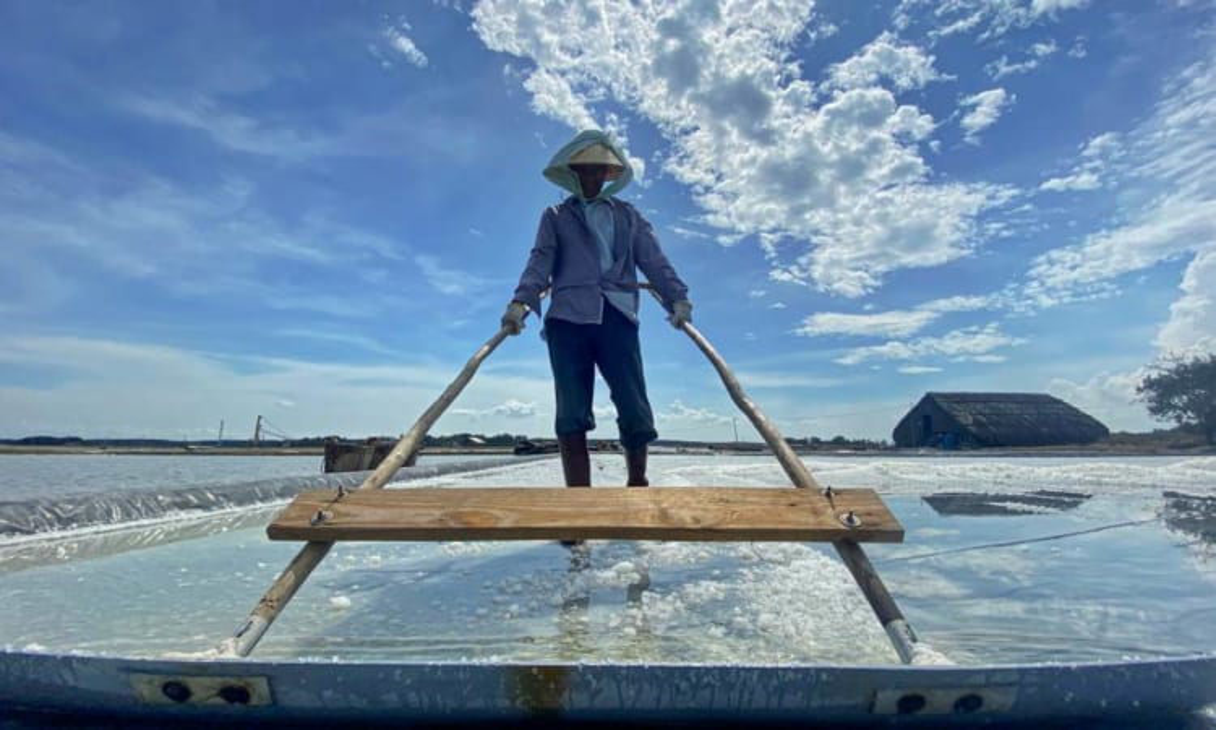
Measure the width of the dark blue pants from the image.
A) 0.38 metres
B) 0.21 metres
A
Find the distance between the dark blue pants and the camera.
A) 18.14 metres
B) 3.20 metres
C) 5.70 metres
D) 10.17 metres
B
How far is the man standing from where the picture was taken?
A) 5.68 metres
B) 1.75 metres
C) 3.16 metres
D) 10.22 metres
C
